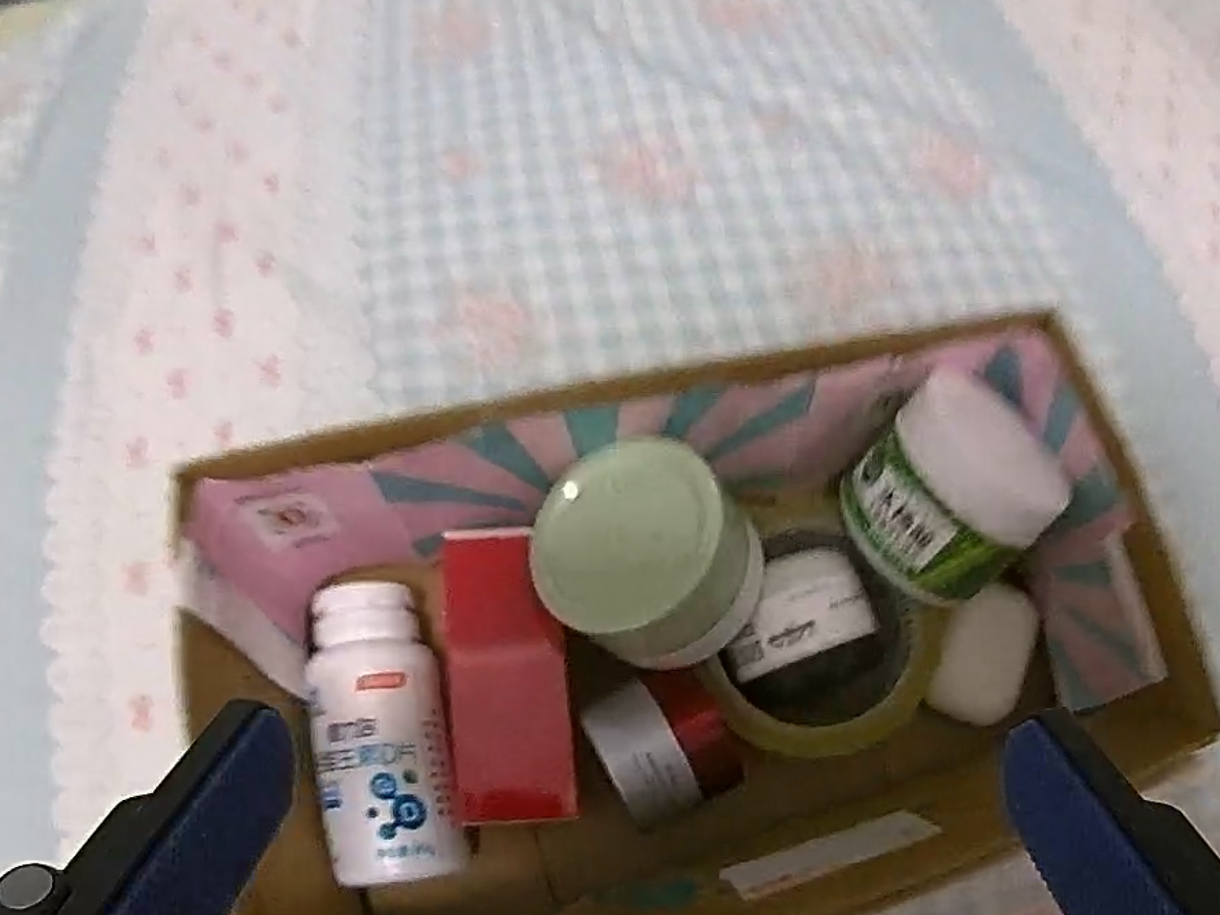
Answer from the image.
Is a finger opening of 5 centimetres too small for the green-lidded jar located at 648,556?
Yes.

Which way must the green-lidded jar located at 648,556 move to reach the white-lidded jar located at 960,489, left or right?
right

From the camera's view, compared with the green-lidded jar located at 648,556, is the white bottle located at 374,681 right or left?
left

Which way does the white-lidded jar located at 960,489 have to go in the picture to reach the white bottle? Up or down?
down

